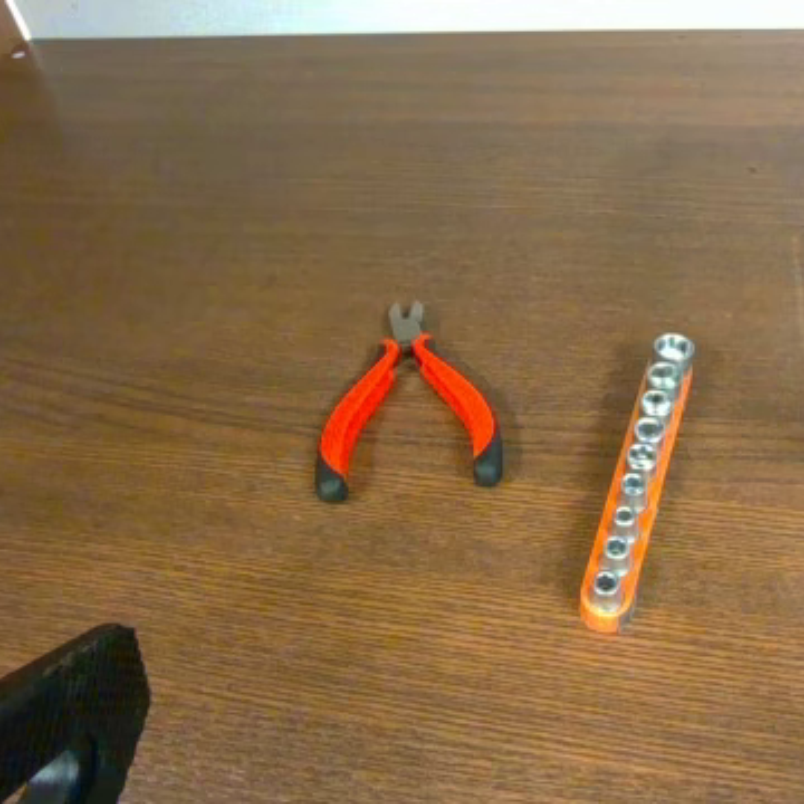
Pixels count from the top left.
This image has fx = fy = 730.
Suppose the orange socket rail @ <608, 604> and the pliers @ <409, 345> swapped spots. In the image, which side of the orange socket rail @ <608, 604> would the pliers @ <409, 345> then be on: right or left? right
Is it false or true that the orange socket rail @ <608, 604> lies on the side of the pliers @ <409, 345> opposite the left? true
If someone viewed this photo upside down, would the pliers @ <409, 345> look higher than the orange socket rail @ <608, 604> to them? no
